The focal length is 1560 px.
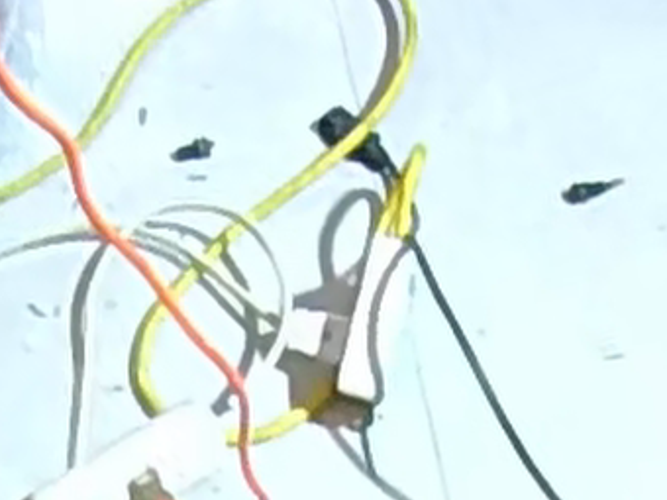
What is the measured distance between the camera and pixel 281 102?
1.09m

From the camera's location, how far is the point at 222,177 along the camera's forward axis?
1057 mm

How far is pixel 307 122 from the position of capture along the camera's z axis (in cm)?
108.4

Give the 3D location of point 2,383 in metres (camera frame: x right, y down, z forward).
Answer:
(-0.204, 0.082, 0.952)

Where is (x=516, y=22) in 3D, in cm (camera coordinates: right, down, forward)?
(13.1, -16.3, 113.2)

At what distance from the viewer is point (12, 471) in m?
0.92

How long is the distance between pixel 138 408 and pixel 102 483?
0.09 metres

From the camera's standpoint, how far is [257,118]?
42.67 inches

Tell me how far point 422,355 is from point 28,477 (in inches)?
9.79

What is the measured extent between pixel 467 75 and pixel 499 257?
14.9 centimetres

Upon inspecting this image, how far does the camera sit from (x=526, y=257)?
3.387ft

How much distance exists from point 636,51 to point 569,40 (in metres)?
0.05

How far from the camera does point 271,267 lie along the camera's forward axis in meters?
1.01

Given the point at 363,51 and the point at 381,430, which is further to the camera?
the point at 363,51

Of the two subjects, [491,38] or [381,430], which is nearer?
[381,430]

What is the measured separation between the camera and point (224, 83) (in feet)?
3.62

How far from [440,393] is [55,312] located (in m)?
0.25

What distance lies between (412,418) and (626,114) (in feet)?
0.92

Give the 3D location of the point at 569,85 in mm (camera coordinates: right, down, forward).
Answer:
(164, -115, 1100)

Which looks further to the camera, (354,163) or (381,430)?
(354,163)

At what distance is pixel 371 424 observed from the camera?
952 mm
